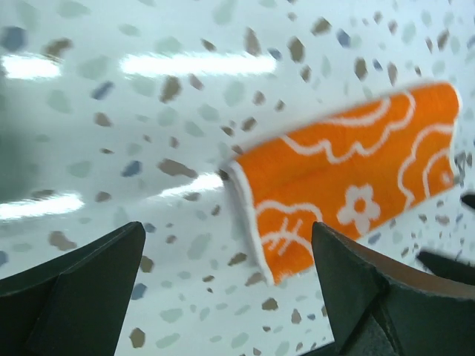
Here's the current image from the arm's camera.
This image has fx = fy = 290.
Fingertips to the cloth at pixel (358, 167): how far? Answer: ~0.175m
